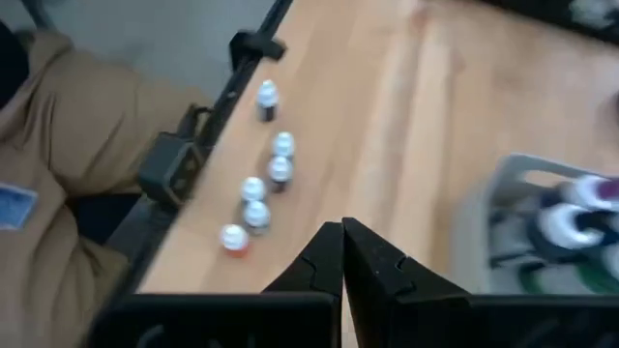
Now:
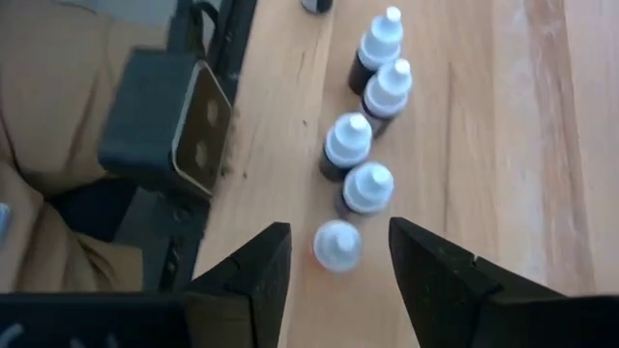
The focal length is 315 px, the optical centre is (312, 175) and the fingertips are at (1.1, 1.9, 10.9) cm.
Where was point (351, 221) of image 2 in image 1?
[245, 228]
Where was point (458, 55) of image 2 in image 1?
[337, 156]
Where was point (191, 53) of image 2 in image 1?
[185, 138]
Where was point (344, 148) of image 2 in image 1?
[246, 192]
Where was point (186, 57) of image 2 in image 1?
[182, 140]
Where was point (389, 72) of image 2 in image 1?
[280, 160]
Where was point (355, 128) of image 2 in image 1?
[252, 183]
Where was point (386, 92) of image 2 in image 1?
[274, 168]
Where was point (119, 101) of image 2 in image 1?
[149, 154]
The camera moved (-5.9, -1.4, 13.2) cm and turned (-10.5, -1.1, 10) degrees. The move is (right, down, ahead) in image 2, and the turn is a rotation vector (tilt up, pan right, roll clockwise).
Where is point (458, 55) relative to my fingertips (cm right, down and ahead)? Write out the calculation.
Match in image 1: (337, 156)
Lens distortion: small
Corrected for the turn = (337, 156) rotated by (10.5, 1.1, -10) degrees = (335, 92)
Parallax in x = 335 - 458 = -123 px
Pixels from centre = 335 - 312 = 23 px
Depth = (focal length · move right - pixels from centre · move ahead) / parallax = (315 · (-5.9) - 23 · 13.2) / (-123) = (-1858.5 - 303.6) / (-123) = -2162.1 / (-123) = 17.6 cm
Right of the camera ≈ 8.3 cm
Down from the camera ≈ -6.8 cm
From the fingertips = (right, down, depth) - fingertips = (8.3, -6.8, 17.6) - (1.1, 1.9, 10.9) = (7.2, -8.7, 6.7) cm
Between the fingers? no
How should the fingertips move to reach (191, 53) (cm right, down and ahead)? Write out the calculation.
Match in image 1: (185, 138)
Lens distortion: small
Corrected for the turn = (185, 138) rotated by (10.5, 1.1, -10) degrees = (178, 101)
Parallax in y = 101 - 53 = 48 px
Pixels from centre = 101 - 175 = -74 px
Depth = (focal length · move down - pixels from centre · move ahead) / parallax = (315 · (-1.4) - (-74) · 13.2) / 48 = (-441 - (-976.8)) / 48 = 535.8 / 48 = 11.2 cm
Right of the camera = (x - centre x) · depth / focal length = (191 - 312) · 11.2 / 315 = -4.3 cm
Down from the camera = (y - centre y) · depth / focal length = (53 - 175) · 11.2 / 315 = -4.3 cm
From the fingertips = (right, down, depth) - fingertips = (-4.3, -4.3, 11.2) - (1.1, 1.9, 10.9) = (-5.4, -6.2, 0.3) cm
Between the fingers? no
